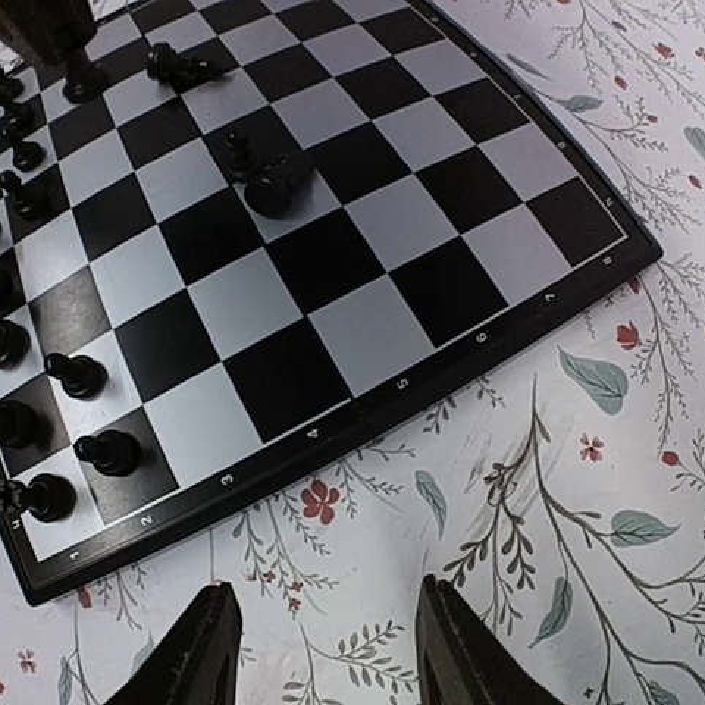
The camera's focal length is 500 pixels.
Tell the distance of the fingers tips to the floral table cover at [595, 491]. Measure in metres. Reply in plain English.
Measured from the fingertips, the floral table cover is 0.12 metres away.

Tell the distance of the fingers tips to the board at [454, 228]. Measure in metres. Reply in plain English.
Measured from the fingertips, the board is 0.14 metres away.

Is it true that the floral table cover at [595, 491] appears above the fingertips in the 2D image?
Yes.

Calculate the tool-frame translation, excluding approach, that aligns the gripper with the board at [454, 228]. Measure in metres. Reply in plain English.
To center the board at [454, 228] on the tool axis, the gripper moves 0.05 metres right and 0.05 metres up.

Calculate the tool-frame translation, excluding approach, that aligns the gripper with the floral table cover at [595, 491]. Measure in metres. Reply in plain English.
To line the gripper up with the floral table cover at [595, 491] in its own frame, it should move 0.10 metres right and 0.03 metres down.

